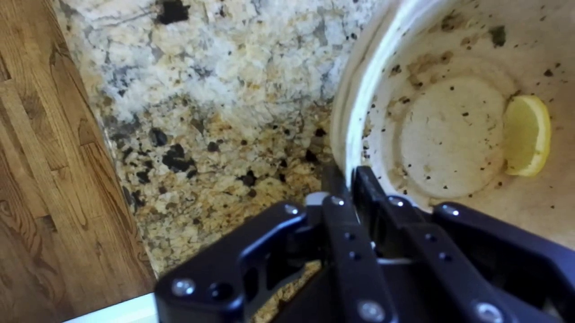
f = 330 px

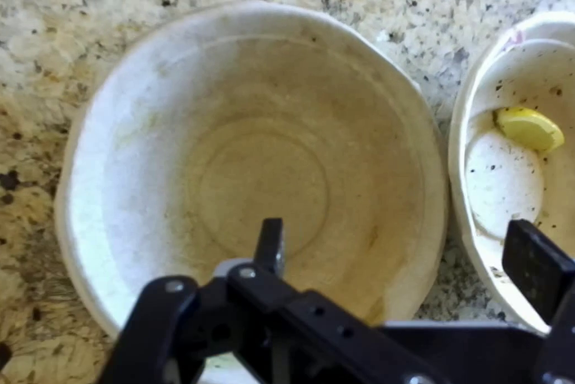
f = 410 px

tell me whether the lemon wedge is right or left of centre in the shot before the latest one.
right

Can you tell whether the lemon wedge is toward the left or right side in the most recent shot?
right

